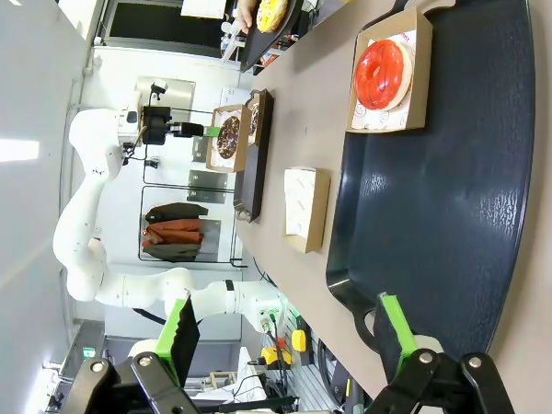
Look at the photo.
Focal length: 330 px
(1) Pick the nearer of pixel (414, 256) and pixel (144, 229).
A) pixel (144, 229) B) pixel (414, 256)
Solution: B
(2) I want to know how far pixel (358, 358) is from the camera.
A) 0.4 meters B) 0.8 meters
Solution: A
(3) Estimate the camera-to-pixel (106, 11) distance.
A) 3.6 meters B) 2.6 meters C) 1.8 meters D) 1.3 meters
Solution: A
